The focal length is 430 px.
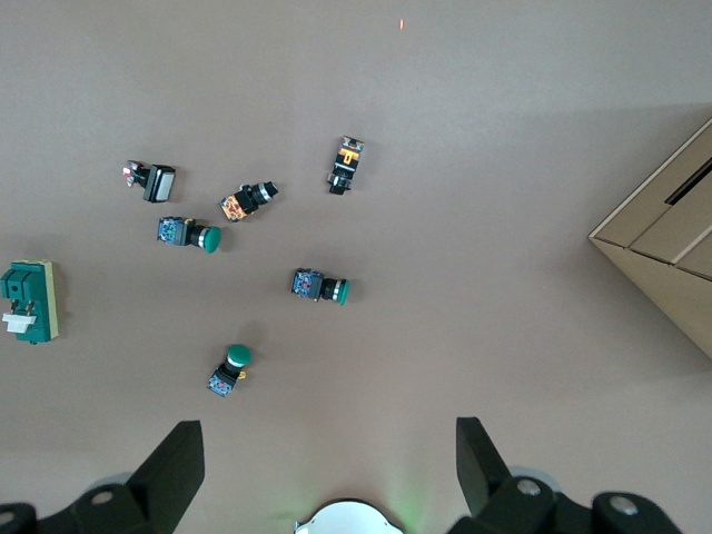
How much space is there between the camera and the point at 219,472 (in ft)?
2.38

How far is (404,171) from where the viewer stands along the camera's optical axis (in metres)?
0.59

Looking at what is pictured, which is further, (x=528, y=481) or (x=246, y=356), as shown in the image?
(x=246, y=356)

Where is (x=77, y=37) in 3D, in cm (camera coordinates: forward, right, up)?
(55.6, -36.6, 30.2)

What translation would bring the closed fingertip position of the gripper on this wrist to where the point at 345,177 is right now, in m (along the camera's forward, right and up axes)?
(0.404, -0.007, 0.180)

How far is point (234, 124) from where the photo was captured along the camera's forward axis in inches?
22.87

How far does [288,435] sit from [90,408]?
327 mm

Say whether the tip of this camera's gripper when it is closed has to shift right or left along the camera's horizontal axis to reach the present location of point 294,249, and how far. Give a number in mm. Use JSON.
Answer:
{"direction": "left", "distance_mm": 82}

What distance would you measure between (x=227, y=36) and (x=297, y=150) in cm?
16.8

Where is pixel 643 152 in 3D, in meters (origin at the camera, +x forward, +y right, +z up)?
(0.583, 0.389, 0.158)

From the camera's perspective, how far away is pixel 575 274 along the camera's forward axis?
0.63 metres

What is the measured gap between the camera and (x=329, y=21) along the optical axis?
547 mm

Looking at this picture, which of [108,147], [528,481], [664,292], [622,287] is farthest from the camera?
[622,287]

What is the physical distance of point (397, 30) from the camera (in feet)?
1.80

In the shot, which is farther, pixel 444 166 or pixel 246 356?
pixel 246 356

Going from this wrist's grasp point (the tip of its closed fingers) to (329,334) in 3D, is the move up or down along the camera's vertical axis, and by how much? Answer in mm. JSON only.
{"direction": "down", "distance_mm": 40}

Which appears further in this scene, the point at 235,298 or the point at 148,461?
the point at 235,298

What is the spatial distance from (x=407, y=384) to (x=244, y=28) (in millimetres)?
556

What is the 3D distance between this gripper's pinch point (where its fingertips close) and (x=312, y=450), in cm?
60.3

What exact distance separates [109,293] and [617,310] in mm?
766

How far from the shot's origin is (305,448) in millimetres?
713

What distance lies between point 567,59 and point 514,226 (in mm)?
225

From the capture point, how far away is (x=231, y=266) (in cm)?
63.3

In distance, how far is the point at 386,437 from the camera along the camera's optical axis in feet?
2.31

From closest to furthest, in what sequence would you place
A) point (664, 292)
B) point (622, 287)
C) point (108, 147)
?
point (664, 292) → point (108, 147) → point (622, 287)

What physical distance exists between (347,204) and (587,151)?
0.34 m

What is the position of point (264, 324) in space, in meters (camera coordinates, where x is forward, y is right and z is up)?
(0.656, -0.144, -0.085)
